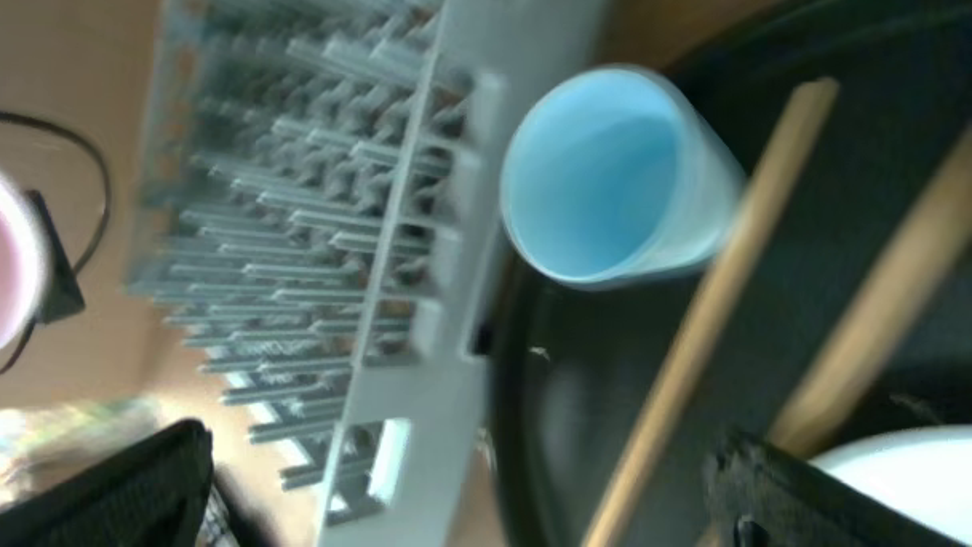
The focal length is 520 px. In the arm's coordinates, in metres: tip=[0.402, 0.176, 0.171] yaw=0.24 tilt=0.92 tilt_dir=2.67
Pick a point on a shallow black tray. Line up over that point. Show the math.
Shallow black tray: pixel (873, 32)
Going straight down, the gripper lands at: (754, 376)
Offset right in the picture ≈ 0.051 m
Offset up in the picture ≈ 0.133 m
Picture right, in the arm's axes = (cos(yaw), sin(yaw)) = (cos(0.24), sin(0.24)) = (0.971, 0.238)
Picture up, in the arm's axes = (-sin(yaw), cos(yaw)) = (-0.238, 0.971)
Move = offset right * picture right + offset up * picture up = 0.051 * (0.971, 0.238) + 0.133 * (-0.238, 0.971) = (0.018, 0.141) m
Goal = tip + move = (0.402, 0.176) + (0.018, 0.141) = (0.420, 0.317) m
Distance to move = sqrt(0.018^2 + 0.141^2) = 0.142 m
Lined up to begin with (within 0.02 m)? 0.142 >= 0.02, so no
